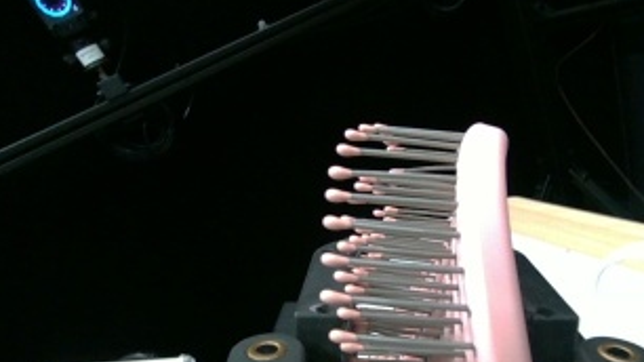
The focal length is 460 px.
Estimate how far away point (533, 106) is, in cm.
128.4
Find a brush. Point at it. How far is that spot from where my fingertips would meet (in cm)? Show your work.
Where the fingertips would meet: pixel (405, 268), depth ≈ 11.2 cm
Brush: pixel (417, 236), depth ≈ 8.5 cm
Ahead = object depth - fingertip depth = 8.5 - 11.2 = -2.7 cm
Right of the fingertips ≈ 0.0 cm
Down from the fingertips ≈ -0.7 cm
Total distance = sqrt(ahead^2 + right^2 + down^2) = sqrt((-2.7)^2 + 0.0^2 + (-0.7)^2) = 2.8 cm
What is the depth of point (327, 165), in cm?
110.5
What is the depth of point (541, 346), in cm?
7.5
